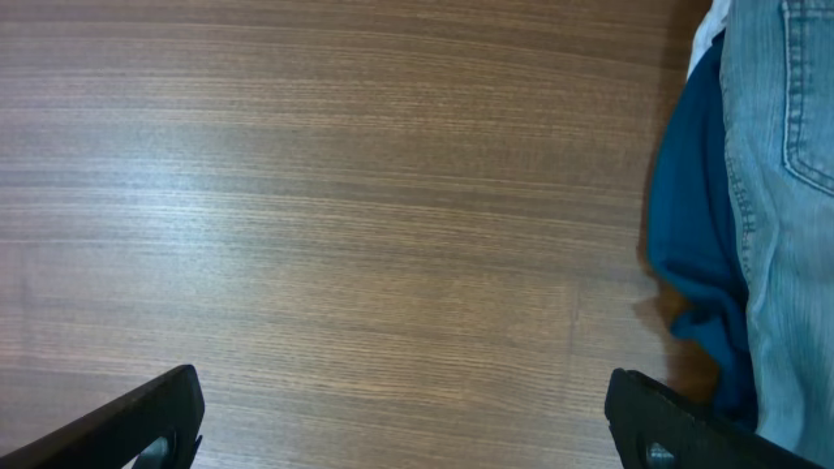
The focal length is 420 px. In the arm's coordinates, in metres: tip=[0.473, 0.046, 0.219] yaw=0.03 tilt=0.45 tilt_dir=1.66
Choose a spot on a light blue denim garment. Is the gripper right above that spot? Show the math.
Light blue denim garment: at (782, 183)
Going straight down, the gripper lands at: (422, 287)
Offset right in the image ≈ 0.232 m
Offset up in the image ≈ 0.074 m
Image right, in the arm's axes = (cos(yaw), sin(yaw)) = (cos(0.03), sin(0.03)) = (1.000, 0.030)
Image up, in the arm's axes = (-sin(yaw), cos(yaw)) = (-0.030, 1.000)
Move = offset right * image right + offset up * image up = 0.232 * (1.000, 0.030) + 0.074 * (-0.030, 1.000) = (0.230, 0.081) m
New position = tip + move = (0.473, 0.046) + (0.230, 0.081) = (0.703, 0.127) m
Length of the move = sqrt(0.230^2 + 0.081^2) = 0.244 m
Lined up (within 0.02 m)? 0.244 >= 0.02, so no
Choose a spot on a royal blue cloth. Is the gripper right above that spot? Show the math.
Royal blue cloth: at (699, 248)
Going straight down, the gripper lands at: (422, 287)
Offset right in the image ≈ 0.194 m
Offset up in the image ≈ 0.031 m
Image right, in the arm's axes = (cos(yaw), sin(yaw)) = (cos(0.03), sin(0.03)) = (1.000, 0.030)
Image up, in the arm's axes = (-sin(yaw), cos(yaw)) = (-0.030, 1.000)
Move = offset right * image right + offset up * image up = 0.194 * (1.000, 0.030) + 0.031 * (-0.030, 1.000) = (0.193, 0.037) m
New position = tip + move = (0.473, 0.046) + (0.193, 0.037) = (0.666, 0.083) m
Length of the move = sqrt(0.193^2 + 0.037^2) = 0.197 m
Lined up (within 0.02 m)? 0.197 >= 0.02, so no
